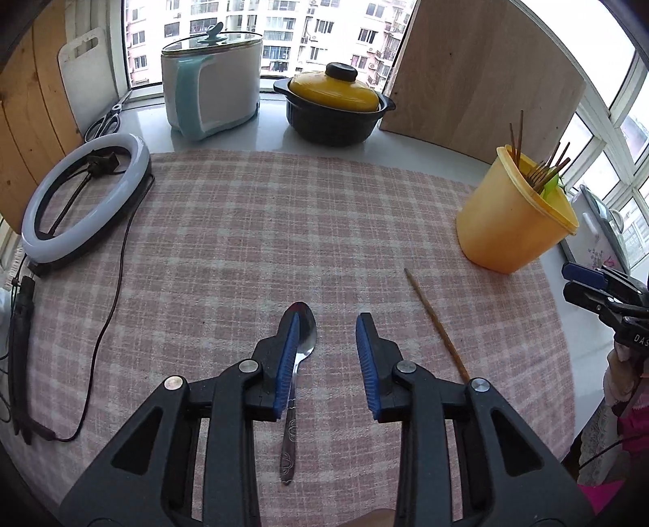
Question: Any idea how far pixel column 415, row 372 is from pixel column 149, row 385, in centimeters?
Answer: 21.6

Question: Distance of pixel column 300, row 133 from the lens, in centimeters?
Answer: 35.8

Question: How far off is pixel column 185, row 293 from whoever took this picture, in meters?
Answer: 0.210

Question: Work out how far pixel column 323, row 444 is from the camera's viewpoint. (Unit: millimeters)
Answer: 166

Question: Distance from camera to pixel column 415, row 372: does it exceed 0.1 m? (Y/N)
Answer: N

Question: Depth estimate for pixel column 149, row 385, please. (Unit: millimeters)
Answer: 157

